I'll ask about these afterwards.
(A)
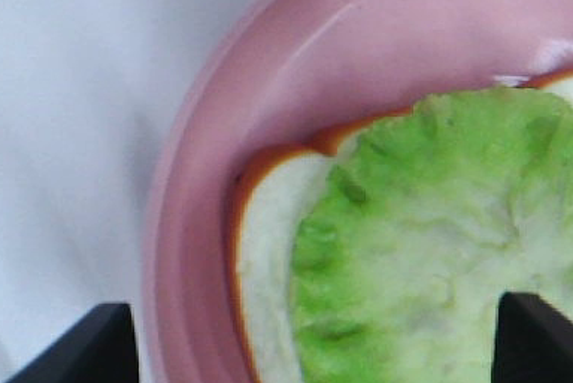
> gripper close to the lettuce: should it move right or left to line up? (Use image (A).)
right
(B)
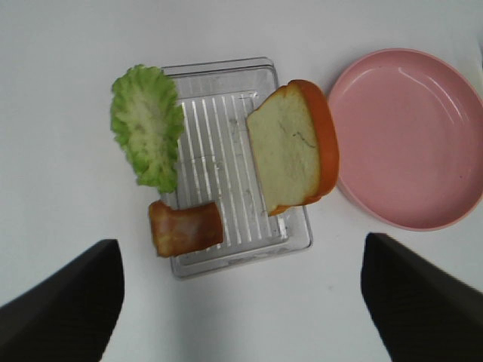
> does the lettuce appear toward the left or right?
left
